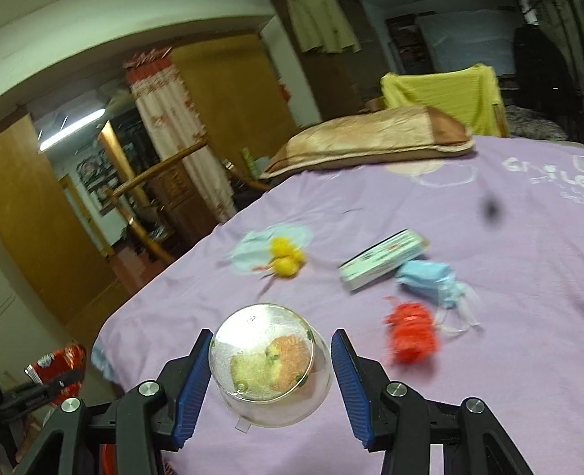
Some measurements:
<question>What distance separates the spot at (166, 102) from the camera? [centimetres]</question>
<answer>167 centimetres.</answer>
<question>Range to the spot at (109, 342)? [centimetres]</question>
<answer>37 centimetres.</answer>
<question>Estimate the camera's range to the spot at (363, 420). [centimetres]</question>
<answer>7 centimetres.</answer>
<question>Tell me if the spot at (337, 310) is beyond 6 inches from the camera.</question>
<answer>Yes.</answer>
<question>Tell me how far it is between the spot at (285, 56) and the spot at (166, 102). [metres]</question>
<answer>1.29 metres.</answer>
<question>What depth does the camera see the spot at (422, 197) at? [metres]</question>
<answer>0.46 metres.</answer>
